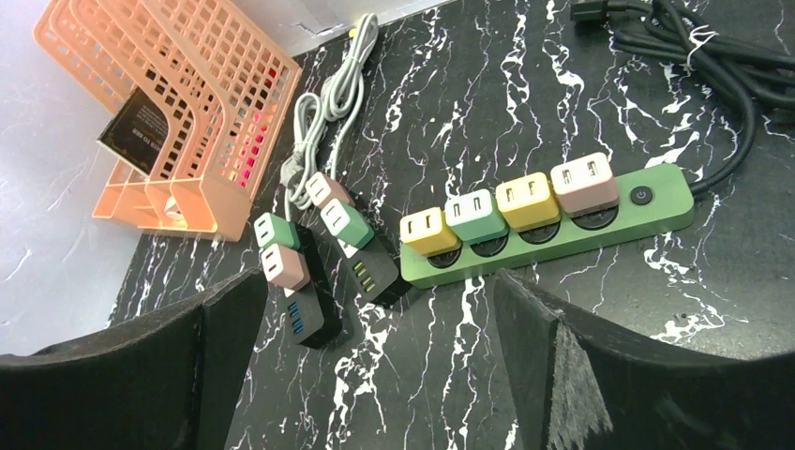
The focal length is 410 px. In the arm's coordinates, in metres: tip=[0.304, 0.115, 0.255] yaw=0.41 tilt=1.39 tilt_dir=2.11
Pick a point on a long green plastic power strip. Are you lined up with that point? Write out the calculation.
Long green plastic power strip: pixel (670, 210)
Spot straight below the gripper: (545, 363)
Offset right in the image ≈ 0.115 m
Offset up in the image ≈ 0.095 m
Image right, in the arm's axes = (cos(yaw), sin(yaw)) = (cos(0.41), sin(0.41)) = (0.917, 0.399)
Image up, in the arm's axes = (-sin(yaw), cos(yaw)) = (-0.399, 0.917)
Move = offset right · image right + offset up · image up = 0.115 · (0.917, 0.399) + 0.095 · (-0.399, 0.917) = (0.068, 0.133) m
New position = tip + move = (0.304, 0.115) + (0.068, 0.133) = (0.372, 0.248) m
Distance to move = √(0.068² + 0.133²) = 0.149 m
Lined up (within 0.02 m)? 0.149 ≥ 0.02, so no
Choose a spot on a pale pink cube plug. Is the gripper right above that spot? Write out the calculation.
Pale pink cube plug: pixel (584, 183)
Spot straight below the gripper: (545, 363)
Offset right in the image ≈ 0.066 m
Offset up in the image ≈ 0.107 m
Image right, in the arm's axes = (cos(yaw), sin(yaw)) = (cos(0.41), sin(0.41)) = (0.917, 0.399)
Image up, in the arm's axes = (-sin(yaw), cos(yaw)) = (-0.399, 0.917)
Move = offset right · image right + offset up · image up = 0.066 · (0.917, 0.399) + 0.107 · (-0.399, 0.917) = (0.018, 0.124) m
New position = tip + move = (0.304, 0.115) + (0.018, 0.124) = (0.322, 0.239) m
Distance to move = √(0.018² + 0.124²) = 0.125 m
Lined up (within 0.02 m)? 0.125 ≥ 0.02, so no
